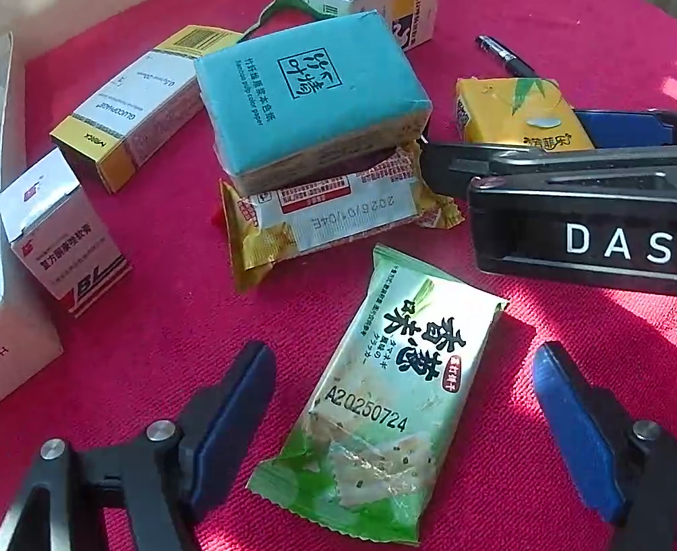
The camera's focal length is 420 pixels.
I wonder if the spot at (316, 78) is further away from the camera than the spot at (303, 543). Yes or no? yes
If I'm looking through this camera, how far away is the spot at (237, 330)? No need to be exact. Don't use digits. one hundred forty-two millimetres
Depth of the spot at (371, 106) from the viewer? No need to be exact. Don't use digits. one hundred thirty millimetres
